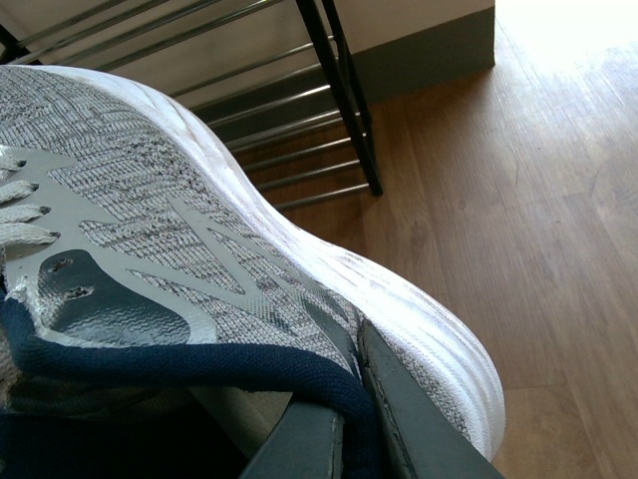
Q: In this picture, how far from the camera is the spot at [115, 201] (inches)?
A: It's about 4.2 inches away.
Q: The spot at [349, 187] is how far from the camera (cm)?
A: Around 69.5 centimetres.
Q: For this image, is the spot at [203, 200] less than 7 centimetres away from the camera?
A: no
